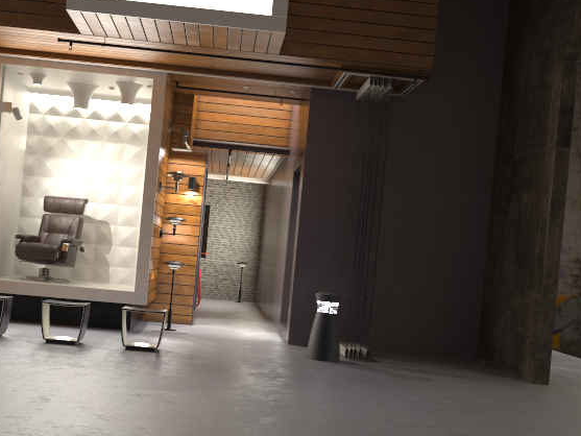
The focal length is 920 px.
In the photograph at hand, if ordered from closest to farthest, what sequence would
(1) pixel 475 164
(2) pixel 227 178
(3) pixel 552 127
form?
1. (3) pixel 552 127
2. (1) pixel 475 164
3. (2) pixel 227 178

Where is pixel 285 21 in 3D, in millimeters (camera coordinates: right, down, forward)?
(-49, -1800, 8579)

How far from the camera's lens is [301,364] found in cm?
883

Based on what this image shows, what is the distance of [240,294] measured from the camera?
63.7 feet

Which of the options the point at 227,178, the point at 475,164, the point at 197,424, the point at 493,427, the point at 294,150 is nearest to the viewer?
the point at 197,424

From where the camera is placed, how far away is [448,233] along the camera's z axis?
36.1 ft

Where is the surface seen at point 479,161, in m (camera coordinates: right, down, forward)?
(2.24, -0.67, 11.06)

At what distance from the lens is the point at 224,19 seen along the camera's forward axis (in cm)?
853

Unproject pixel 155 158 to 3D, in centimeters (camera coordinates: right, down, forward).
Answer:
(-154, -69, 1062)

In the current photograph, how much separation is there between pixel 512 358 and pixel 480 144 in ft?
8.95

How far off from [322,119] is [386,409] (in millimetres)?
5105

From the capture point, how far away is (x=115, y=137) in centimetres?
1225

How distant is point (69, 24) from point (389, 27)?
3245 millimetres

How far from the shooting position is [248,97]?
40.0 ft

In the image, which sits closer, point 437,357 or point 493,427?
point 493,427

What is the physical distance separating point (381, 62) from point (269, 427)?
516cm

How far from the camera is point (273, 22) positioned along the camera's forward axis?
8.57 meters

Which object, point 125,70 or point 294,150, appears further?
point 294,150

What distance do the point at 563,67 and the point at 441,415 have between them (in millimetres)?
4222

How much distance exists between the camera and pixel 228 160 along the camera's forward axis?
14168 millimetres

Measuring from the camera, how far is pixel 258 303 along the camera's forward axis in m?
18.9

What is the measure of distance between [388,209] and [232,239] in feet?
31.4

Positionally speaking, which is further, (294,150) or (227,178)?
(227,178)
